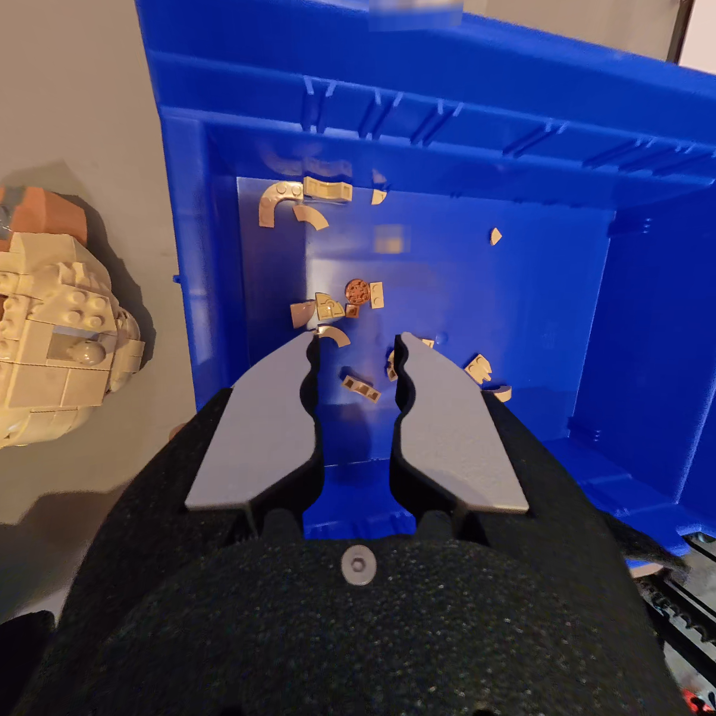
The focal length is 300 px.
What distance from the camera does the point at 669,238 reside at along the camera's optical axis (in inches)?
7.51

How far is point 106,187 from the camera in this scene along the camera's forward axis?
153 mm

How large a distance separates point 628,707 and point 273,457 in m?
0.067

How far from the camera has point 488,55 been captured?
3.46 inches

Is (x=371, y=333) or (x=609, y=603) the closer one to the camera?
(x=609, y=603)

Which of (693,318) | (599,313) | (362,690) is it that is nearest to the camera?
(362,690)

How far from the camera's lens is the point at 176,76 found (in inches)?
3.74

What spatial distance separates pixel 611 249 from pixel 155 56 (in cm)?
28.2

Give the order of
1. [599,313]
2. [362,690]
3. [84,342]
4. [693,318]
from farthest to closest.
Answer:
[599,313], [693,318], [84,342], [362,690]

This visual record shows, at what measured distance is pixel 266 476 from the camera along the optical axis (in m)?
0.068

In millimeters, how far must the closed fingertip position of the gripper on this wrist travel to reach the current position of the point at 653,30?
285

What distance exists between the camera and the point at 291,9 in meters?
0.074

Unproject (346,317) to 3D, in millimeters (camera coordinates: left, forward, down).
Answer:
(7, 193, -26)

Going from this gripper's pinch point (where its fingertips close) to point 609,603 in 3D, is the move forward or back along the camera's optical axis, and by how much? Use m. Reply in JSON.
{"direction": "back", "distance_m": 0.095}

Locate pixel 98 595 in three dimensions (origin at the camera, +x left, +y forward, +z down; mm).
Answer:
(42, 49, 39)

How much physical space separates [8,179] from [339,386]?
0.196 meters

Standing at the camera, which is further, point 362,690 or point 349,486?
point 349,486

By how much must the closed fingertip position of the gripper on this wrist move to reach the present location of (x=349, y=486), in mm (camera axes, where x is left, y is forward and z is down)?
(5, 55, 95)

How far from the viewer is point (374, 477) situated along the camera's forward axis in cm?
20.8

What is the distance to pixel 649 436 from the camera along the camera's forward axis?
20.7 centimetres

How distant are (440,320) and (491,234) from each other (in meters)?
0.064

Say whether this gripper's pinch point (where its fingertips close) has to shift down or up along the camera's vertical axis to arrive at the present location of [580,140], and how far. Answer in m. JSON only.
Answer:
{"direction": "up", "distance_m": 0.085}

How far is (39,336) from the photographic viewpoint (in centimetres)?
11.1

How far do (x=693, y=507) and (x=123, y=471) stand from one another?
35.7cm

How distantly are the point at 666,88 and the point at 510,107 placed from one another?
0.048 m

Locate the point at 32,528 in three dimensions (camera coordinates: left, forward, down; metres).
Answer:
(0.198, 0.183, 0.104)
